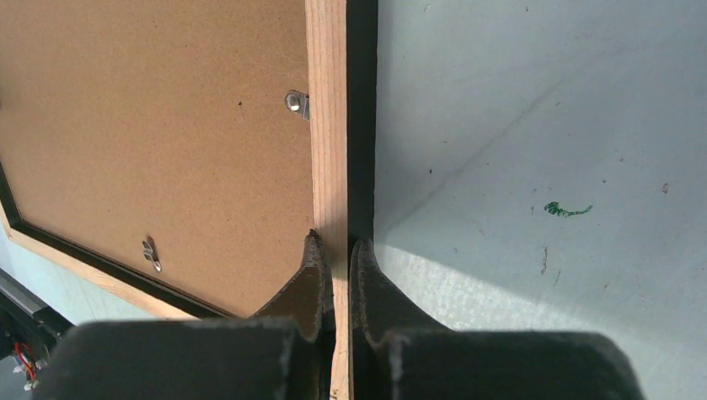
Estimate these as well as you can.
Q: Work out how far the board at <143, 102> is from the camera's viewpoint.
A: Approximately 19.7 centimetres
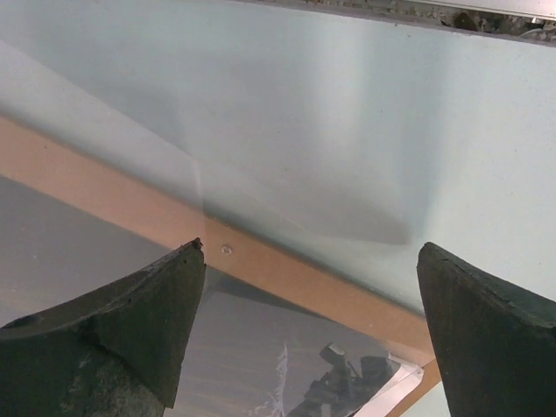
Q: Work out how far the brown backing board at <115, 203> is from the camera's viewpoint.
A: Approximately 17.9 centimetres
